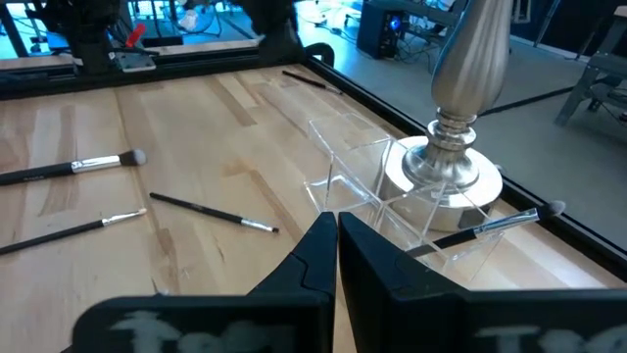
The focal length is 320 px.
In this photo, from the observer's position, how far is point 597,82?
2.38 m

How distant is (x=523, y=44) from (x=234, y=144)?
5.00 meters

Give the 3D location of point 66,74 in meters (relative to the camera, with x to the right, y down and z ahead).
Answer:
(-0.391, -0.158, 0.501)

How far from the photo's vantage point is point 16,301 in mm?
230

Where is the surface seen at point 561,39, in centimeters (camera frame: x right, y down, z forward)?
(296.4, -158.0, 371.8)

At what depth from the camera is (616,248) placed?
0.29 m

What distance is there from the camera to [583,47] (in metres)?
3.54

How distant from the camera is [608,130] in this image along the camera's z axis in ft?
7.86

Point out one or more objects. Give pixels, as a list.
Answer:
- clear holder (392, 200)

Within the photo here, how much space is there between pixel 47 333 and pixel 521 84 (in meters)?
3.71

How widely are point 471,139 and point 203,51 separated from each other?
1.780ft

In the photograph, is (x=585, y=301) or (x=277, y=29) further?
(x=277, y=29)

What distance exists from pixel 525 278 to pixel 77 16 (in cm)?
62.1

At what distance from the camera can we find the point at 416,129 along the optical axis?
44.7 centimetres

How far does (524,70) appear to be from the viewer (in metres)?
3.41

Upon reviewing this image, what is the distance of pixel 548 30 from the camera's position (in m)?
3.82

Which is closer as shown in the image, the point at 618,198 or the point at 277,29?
the point at 277,29

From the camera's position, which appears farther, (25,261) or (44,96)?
(44,96)
